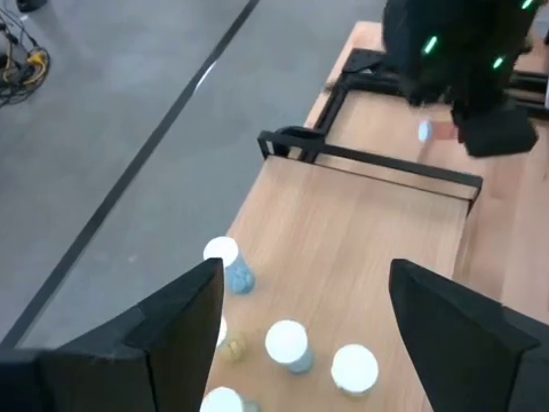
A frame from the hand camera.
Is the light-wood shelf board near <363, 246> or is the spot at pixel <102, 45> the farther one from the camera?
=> The spot at pixel <102, 45>, by depth.
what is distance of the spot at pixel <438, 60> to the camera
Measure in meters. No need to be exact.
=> 0.33 m, roughly.
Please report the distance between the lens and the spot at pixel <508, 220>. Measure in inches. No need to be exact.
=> Roughly 18 in.
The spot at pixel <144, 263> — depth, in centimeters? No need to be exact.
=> It's 150 cm away.
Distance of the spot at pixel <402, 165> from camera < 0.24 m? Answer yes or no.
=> No.
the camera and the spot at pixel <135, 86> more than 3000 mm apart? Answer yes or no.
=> No.
